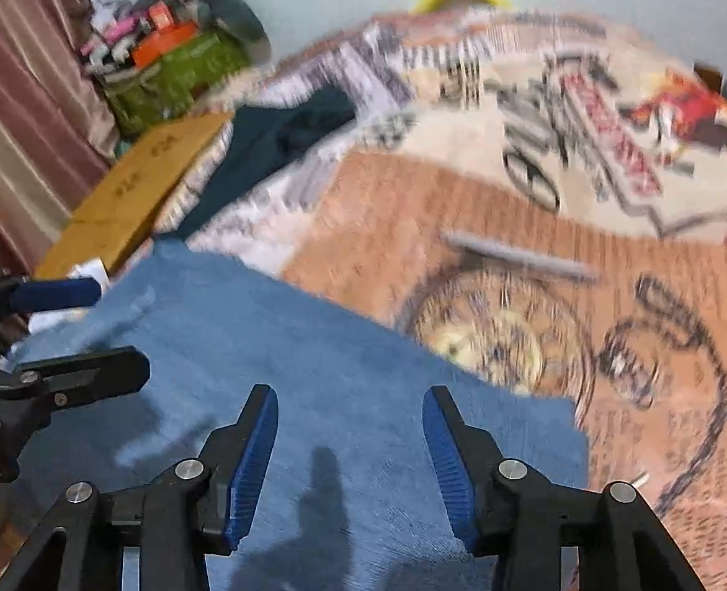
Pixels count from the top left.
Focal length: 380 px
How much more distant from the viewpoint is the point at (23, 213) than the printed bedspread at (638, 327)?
The gap is 88.2 centimetres.
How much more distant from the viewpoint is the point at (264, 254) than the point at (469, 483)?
The gap is 20.6 centimetres.
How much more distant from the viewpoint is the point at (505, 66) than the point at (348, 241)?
The gap is 17.5 centimetres.
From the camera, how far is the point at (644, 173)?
28.2 centimetres from the camera.
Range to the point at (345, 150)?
Maybe 31.3 centimetres.
